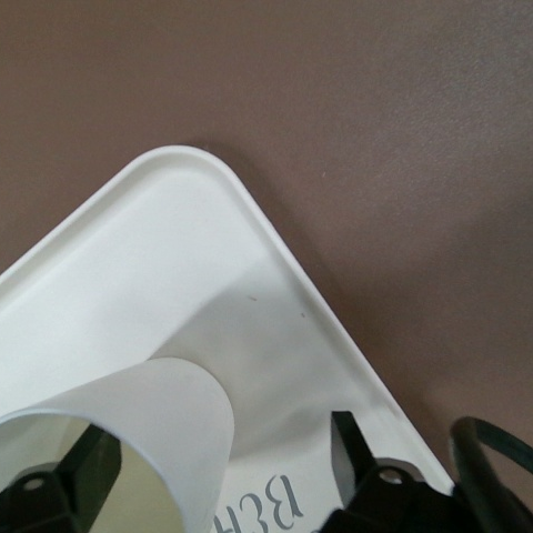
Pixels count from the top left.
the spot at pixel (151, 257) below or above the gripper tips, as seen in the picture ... Above.
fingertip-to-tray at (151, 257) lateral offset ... Left 0.03m.
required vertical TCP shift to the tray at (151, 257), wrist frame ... Up 0.06m.
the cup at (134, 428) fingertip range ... 0.05m.
